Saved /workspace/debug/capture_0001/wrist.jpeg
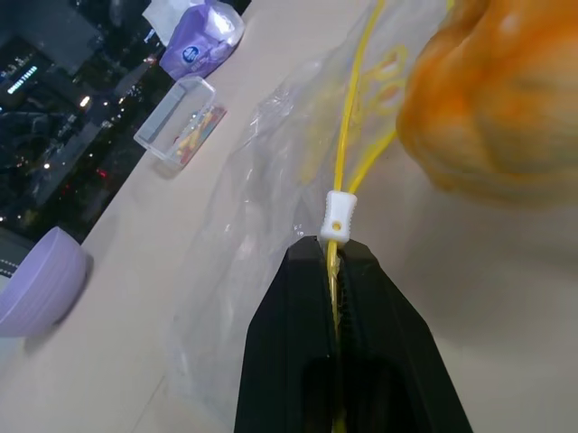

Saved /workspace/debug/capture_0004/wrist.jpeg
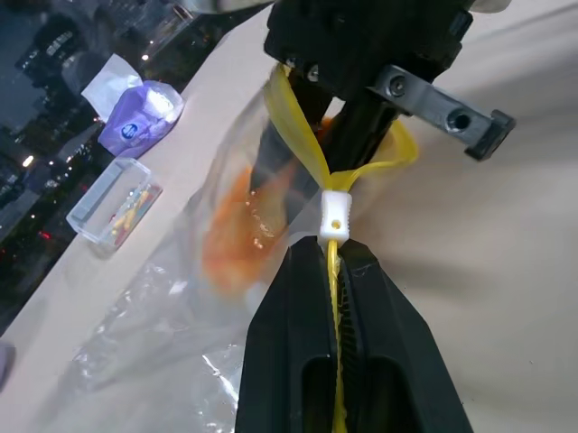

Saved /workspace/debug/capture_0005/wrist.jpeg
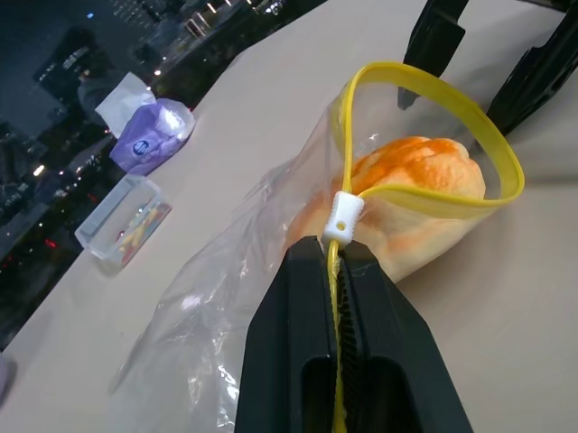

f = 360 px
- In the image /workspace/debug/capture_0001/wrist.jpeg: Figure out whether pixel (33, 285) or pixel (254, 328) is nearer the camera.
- Pixel (254, 328)
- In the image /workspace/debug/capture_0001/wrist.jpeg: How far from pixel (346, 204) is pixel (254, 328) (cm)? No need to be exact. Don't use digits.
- Four centimetres
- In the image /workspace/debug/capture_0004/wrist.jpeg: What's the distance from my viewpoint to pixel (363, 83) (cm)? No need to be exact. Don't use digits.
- Eleven centimetres
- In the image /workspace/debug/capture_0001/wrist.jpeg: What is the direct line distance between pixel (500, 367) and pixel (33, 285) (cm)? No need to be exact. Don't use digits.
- Forty centimetres
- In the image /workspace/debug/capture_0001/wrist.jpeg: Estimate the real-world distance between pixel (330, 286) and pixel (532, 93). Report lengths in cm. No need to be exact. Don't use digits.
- Five centimetres
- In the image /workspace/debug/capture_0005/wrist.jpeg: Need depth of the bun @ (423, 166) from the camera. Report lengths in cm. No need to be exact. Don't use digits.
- Thirteen centimetres
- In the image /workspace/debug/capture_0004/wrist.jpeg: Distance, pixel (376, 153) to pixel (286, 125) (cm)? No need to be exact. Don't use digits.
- Five centimetres
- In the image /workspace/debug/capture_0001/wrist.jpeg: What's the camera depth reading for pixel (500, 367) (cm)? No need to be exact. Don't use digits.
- Ten centimetres
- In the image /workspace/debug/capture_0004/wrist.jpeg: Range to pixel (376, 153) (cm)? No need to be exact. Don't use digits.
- Fifteen centimetres
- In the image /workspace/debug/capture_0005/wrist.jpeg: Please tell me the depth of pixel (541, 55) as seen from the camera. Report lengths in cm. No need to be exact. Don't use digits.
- Fourteen centimetres
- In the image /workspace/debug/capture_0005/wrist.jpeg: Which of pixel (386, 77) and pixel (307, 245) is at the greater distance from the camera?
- Pixel (386, 77)
